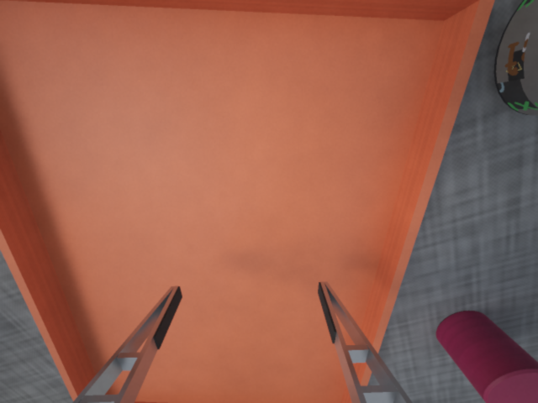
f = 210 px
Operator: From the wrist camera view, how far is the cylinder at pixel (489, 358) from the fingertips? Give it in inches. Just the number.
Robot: 5.4
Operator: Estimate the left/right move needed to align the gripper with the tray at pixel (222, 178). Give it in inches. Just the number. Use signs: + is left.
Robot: 0.5
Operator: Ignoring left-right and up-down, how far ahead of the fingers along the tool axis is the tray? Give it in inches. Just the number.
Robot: 1.1
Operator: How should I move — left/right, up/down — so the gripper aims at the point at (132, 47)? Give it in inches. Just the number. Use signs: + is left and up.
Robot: (1.8, 4.0)
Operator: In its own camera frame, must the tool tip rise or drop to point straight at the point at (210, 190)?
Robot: up
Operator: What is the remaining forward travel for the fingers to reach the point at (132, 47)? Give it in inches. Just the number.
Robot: 1.2
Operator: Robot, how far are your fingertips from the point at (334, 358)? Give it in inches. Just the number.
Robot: 4.2
